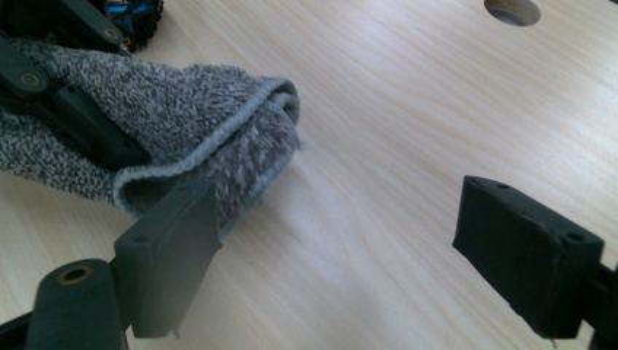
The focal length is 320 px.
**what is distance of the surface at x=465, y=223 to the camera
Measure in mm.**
approximately 83 mm

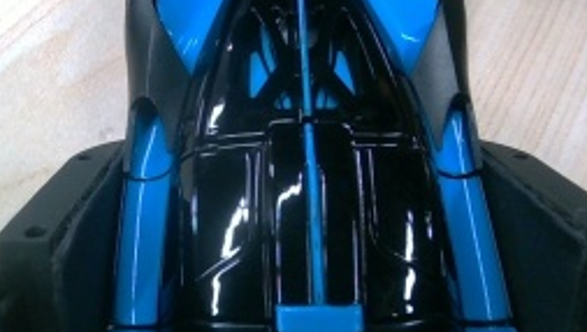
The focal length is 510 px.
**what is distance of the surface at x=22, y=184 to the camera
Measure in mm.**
approximately 107 mm

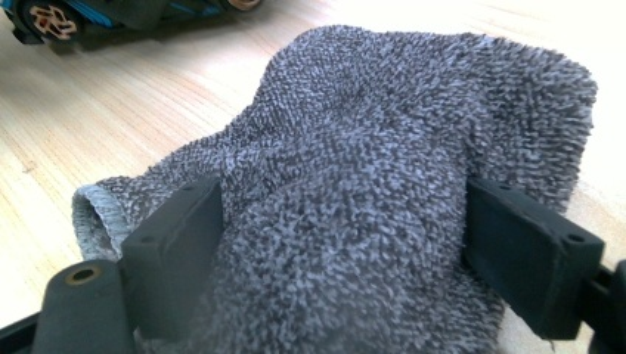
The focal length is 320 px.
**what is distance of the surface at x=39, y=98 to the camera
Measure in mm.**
approximately 155 mm

